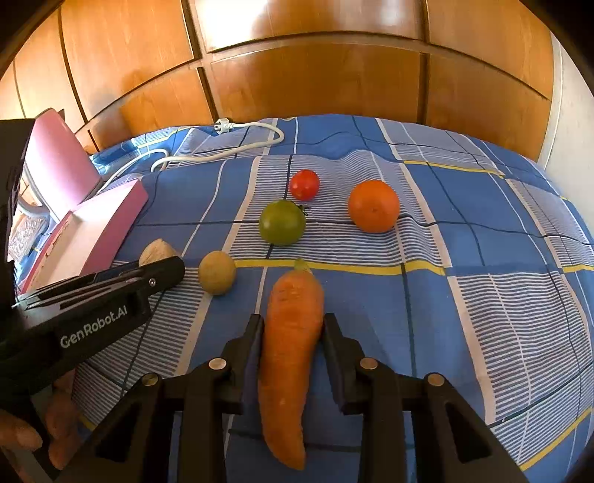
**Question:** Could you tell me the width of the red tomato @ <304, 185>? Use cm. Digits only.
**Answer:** 2.9

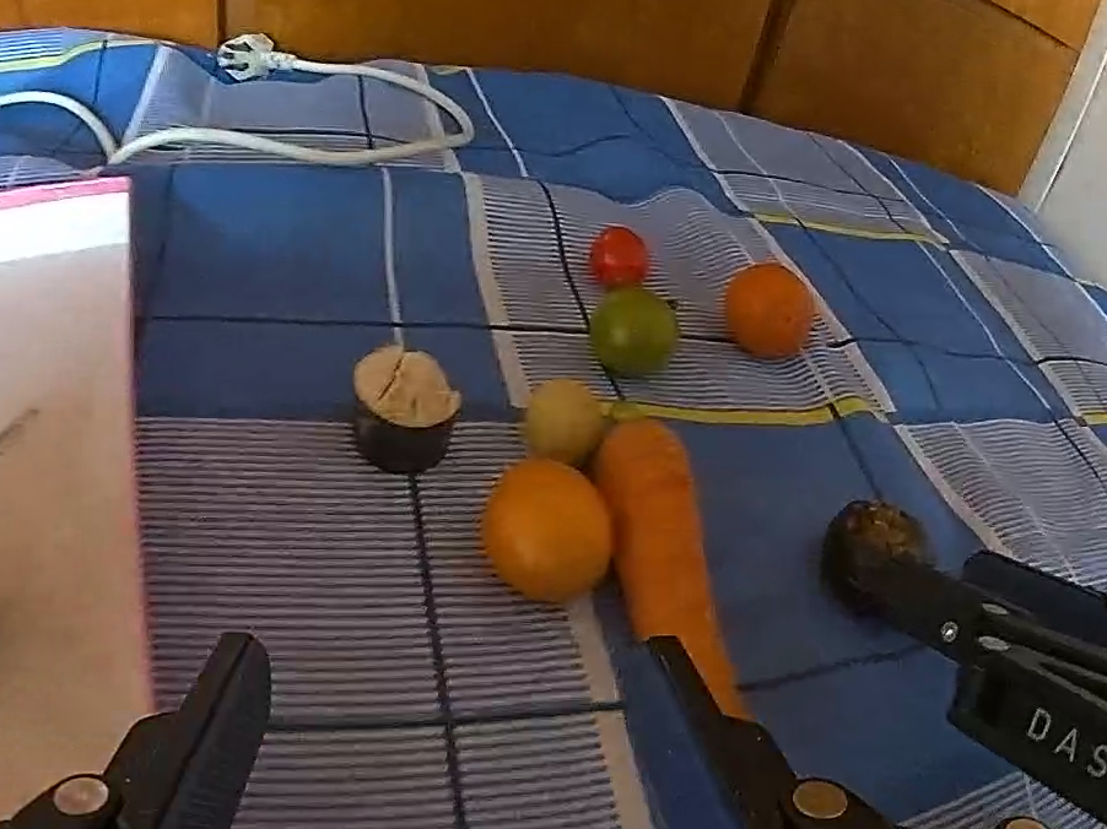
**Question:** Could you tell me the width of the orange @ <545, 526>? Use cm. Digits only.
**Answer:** 3.6

